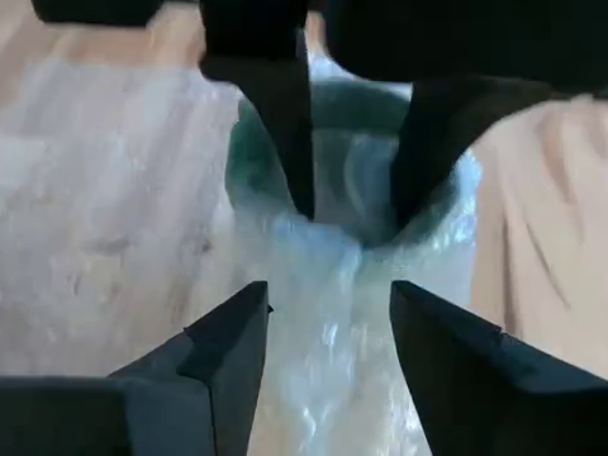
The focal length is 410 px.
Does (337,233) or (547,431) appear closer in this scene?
(547,431)

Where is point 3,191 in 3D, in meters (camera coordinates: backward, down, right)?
(-0.256, -0.023, -0.194)

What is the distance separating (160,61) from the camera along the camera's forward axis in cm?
33.0

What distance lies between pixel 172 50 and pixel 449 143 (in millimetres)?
281

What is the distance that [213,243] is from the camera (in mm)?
245

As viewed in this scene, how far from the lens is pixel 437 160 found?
145 millimetres

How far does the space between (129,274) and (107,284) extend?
0.044ft

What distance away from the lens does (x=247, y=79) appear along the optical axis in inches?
4.65

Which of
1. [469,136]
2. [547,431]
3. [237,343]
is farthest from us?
[469,136]

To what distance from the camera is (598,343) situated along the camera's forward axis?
227mm

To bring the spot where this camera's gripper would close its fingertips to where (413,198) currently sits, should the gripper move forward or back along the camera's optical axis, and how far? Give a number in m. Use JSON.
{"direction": "forward", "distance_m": 0.048}

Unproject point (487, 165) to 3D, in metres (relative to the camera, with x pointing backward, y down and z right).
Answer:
(-0.291, -0.044, 0.128)

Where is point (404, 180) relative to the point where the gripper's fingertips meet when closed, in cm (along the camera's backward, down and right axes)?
(-4.9, -3.8, 3.2)

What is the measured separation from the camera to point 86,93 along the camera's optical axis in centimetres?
30.6

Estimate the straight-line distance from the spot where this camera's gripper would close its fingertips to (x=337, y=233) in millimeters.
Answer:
58

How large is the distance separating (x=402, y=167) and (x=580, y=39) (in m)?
0.10

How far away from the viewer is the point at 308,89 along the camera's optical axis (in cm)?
12.3

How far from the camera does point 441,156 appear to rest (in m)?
0.14

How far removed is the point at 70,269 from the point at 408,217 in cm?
19.1

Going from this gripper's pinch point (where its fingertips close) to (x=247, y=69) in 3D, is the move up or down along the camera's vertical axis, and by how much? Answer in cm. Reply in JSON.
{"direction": "up", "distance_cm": 6.5}

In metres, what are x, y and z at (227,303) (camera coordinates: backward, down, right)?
(-0.090, 0.017, -0.017)

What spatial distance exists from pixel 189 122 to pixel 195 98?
0.03 metres

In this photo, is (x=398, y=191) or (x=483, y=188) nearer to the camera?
(x=398, y=191)

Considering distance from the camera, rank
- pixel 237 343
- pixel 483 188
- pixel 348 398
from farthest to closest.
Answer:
pixel 483 188
pixel 348 398
pixel 237 343

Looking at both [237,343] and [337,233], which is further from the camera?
[337,233]

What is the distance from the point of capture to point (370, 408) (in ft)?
0.66

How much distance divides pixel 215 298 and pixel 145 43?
0.789ft
